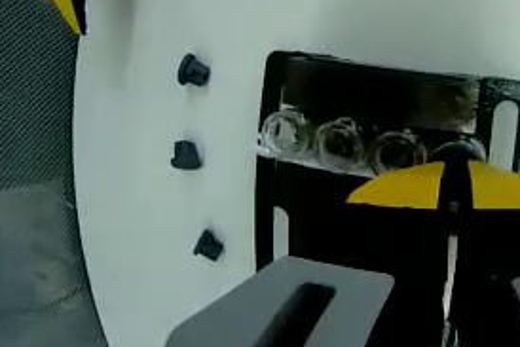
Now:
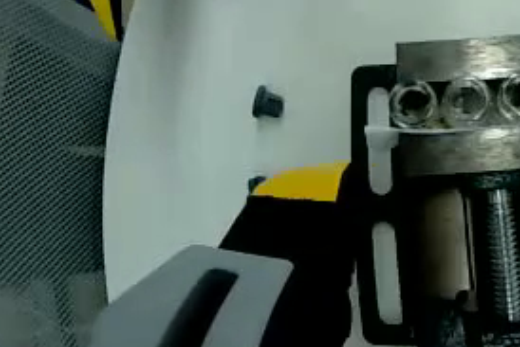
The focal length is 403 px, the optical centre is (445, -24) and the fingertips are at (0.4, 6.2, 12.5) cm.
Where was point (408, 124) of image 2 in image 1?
[281, 147]
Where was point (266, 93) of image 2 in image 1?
[192, 62]
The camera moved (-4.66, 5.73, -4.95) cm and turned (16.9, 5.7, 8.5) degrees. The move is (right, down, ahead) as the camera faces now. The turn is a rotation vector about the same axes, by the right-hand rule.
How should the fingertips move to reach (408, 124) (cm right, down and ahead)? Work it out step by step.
Same point in image 1: (281, 147)
Lens distortion: too large to triangulate
Depth ≈ 15.4 cm
Right of the camera ≈ -1.5 cm
Down from the camera ≈ 5.9 cm
Offset = (right, down, depth) - fingertips = (-1.5, 5.9, 15.4) - (0.4, 6.2, 12.5) = (-1.9, -0.3, 2.9) cm
Between the fingers? no
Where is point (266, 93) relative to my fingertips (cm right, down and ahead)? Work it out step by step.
Same point in image 1: (192, 62)
Lens distortion: too large to triangulate
Depth ≈ 19.8 cm
Right of the camera ≈ -9.8 cm
Down from the camera ≈ 6.4 cm
Offset = (right, down, depth) - fingertips = (-9.8, 6.4, 19.8) - (0.4, 6.2, 12.5) = (-10.2, 0.2, 7.3) cm
Between the fingers? no
